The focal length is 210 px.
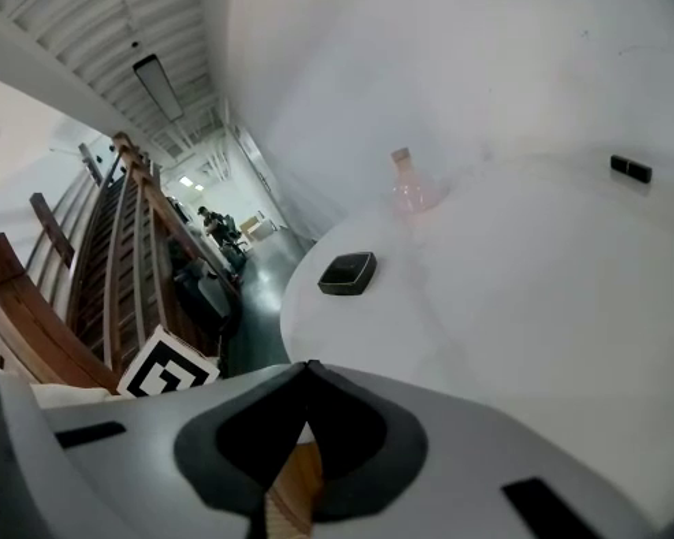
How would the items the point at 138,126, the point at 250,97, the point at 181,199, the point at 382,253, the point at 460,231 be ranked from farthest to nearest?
the point at 181,199, the point at 138,126, the point at 250,97, the point at 382,253, the point at 460,231

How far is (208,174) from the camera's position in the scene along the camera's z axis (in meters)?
3.299

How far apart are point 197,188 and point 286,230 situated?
1992 millimetres

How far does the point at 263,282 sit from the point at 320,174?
5.343ft

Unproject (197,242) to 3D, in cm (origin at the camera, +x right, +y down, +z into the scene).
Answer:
(-161.8, -30.6, 206.3)

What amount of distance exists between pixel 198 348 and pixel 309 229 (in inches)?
69.29

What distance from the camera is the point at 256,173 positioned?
2.849 metres

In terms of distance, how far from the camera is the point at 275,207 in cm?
331.0

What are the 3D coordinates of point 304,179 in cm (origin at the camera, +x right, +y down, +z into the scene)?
(-25.7, -73.3, 158.0)

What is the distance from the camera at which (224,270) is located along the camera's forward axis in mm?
2573

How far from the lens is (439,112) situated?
0.460 metres

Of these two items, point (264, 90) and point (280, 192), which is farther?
point (280, 192)

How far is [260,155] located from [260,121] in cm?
71.6

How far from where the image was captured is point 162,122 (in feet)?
5.786

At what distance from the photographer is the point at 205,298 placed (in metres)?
1.488

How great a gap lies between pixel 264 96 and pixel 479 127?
4.607 feet

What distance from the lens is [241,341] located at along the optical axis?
162.2cm

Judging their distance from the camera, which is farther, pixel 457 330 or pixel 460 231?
pixel 460 231

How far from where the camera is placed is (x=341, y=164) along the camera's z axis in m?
1.037

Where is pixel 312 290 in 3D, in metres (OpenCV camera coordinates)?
(-0.036, 0.032, 0.302)

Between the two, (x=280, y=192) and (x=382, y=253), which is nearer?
(x=382, y=253)

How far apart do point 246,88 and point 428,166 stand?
5.299 feet

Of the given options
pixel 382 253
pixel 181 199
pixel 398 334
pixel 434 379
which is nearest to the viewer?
pixel 434 379
